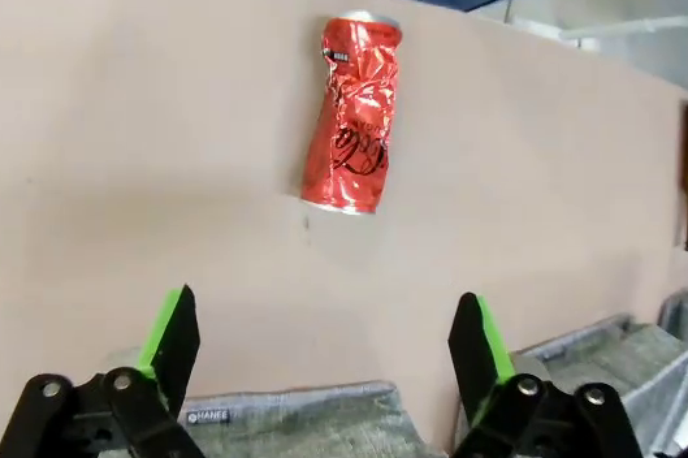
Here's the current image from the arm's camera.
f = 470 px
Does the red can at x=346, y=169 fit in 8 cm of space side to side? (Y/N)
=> Y.
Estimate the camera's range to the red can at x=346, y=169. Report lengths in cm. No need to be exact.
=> 29 cm.
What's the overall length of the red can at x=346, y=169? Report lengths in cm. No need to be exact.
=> 13 cm end to end.
